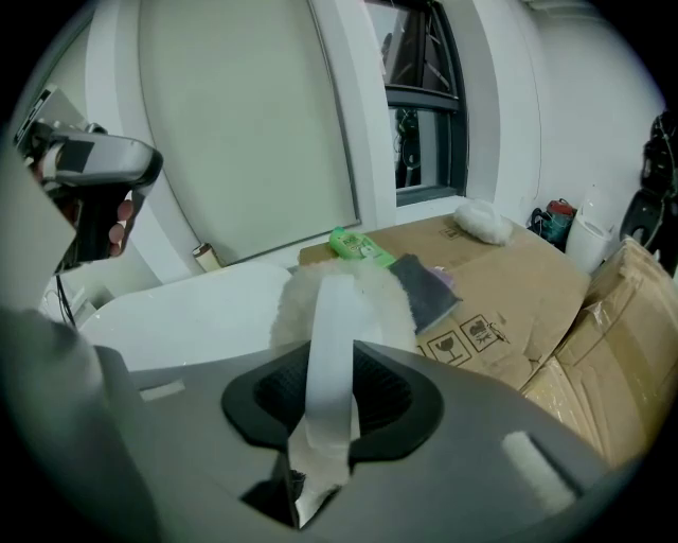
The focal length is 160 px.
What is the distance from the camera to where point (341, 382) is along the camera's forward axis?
0.071m

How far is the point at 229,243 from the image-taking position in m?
0.698

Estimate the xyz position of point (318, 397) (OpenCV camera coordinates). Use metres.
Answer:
(-0.010, 0.065, 0.066)

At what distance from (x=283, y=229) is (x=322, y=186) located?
27.3 centimetres

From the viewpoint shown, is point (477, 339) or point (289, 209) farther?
point (289, 209)

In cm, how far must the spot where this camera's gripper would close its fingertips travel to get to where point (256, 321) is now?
41.9

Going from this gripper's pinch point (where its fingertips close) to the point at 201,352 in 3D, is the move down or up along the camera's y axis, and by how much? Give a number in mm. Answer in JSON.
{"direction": "down", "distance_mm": 221}

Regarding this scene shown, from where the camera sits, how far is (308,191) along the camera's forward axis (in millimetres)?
663

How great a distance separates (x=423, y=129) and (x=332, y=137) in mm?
840

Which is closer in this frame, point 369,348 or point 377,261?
point 369,348

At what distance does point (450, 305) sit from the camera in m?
0.235

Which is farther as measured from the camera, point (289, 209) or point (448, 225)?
point (289, 209)

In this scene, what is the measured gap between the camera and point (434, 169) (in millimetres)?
1054

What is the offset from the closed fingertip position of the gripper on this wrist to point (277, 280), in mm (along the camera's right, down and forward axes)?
(-186, -10, 372)

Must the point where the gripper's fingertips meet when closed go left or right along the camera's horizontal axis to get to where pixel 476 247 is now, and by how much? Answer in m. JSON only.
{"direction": "right", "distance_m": 0.358}

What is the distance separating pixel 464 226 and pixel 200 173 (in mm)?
994

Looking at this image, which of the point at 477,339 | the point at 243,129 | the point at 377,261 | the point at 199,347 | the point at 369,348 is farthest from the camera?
the point at 243,129

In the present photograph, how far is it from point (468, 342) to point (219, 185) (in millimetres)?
918

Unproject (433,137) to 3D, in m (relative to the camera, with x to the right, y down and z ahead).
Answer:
(0.715, -0.977, 0.904)

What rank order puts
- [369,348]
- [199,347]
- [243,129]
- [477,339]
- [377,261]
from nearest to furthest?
[369,348] < [477,339] < [377,261] < [199,347] < [243,129]

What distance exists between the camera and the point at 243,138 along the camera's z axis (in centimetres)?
47.4

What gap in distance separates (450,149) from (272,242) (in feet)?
4.367

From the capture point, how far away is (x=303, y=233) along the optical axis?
0.769 m

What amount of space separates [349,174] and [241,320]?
2.349 ft

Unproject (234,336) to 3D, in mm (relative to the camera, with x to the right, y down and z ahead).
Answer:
(-314, 211, 409)

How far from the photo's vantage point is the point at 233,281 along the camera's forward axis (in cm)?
52.1

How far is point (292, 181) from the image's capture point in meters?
0.625
